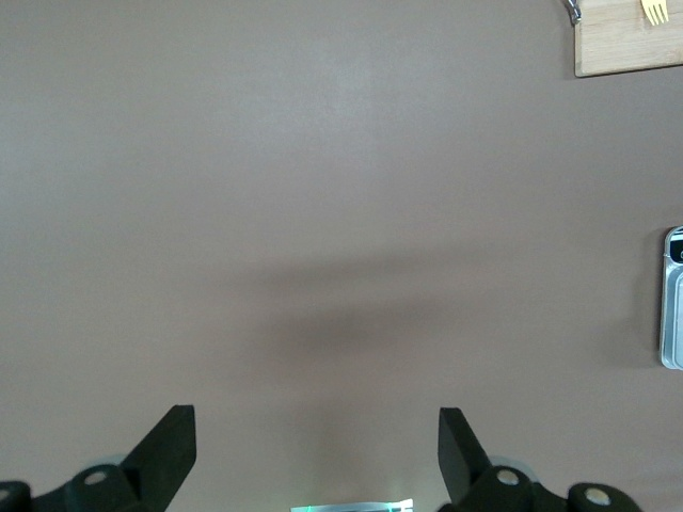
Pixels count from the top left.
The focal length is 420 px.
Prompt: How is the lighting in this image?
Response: The lighting is soft and fairly even, with a faint bright patch near the top and blurry shadows across the middle of the surface.

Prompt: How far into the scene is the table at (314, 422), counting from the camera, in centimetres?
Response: 62.0 centimeters.

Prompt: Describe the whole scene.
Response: A plain grey-beige surface fills most of the view, with two dark gripper fingers reaching in from the bottom corners. A light wooden board with a pale fork on it is partly visible at the top right, and a clear or silvery object with a dark part is cut off at the right edge. A thin, shiny strip with greenish glints shows at the bottom between the fingers.

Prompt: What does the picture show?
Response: It shows a mostly empty grey-beige surface seen from above, with two black gripper fingers at the bottom and a few objects cut off by the edges.

